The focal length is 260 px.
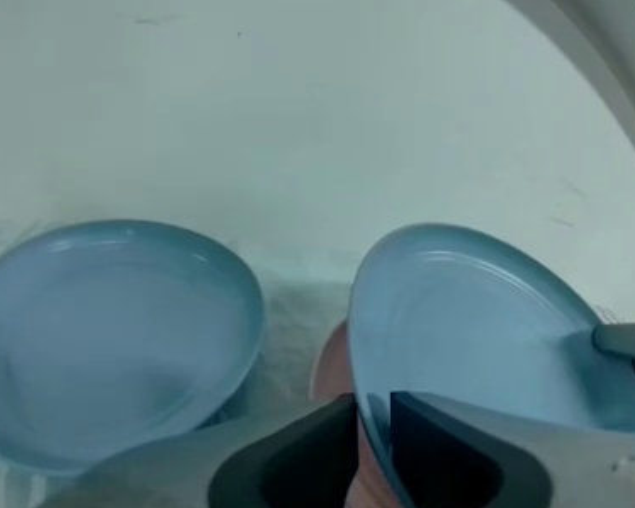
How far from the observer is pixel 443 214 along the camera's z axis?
0.507 meters

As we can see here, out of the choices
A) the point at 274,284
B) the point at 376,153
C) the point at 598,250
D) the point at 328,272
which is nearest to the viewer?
the point at 274,284

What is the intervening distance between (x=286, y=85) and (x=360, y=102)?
12.9cm

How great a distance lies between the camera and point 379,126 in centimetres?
42.3

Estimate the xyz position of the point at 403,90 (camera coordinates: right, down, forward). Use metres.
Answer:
(0.142, -0.293, 0.393)

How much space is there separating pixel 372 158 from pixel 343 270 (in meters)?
0.229

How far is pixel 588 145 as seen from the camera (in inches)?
16.34

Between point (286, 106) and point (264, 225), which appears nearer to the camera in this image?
point (286, 106)

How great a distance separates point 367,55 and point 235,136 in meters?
0.264

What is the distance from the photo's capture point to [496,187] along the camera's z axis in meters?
0.480

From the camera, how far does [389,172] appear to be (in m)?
0.464

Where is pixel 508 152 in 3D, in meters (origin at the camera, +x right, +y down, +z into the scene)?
(0.407, -0.231, 0.440)

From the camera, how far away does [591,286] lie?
2.158 ft

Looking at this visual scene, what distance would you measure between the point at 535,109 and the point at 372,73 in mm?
377

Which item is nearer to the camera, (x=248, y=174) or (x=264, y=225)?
(x=248, y=174)

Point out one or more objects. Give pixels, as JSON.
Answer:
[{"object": "pink plate", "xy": [333, 364]}]

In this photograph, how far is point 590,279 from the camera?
63.7 centimetres

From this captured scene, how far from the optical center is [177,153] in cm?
43.1
